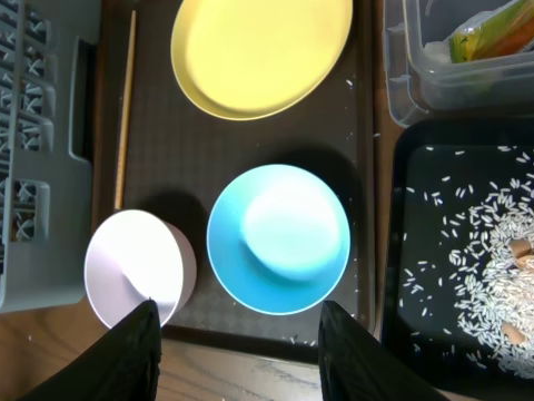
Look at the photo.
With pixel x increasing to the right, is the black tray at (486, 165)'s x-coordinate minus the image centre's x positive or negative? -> Positive.
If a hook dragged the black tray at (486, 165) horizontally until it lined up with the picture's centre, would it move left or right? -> Left.
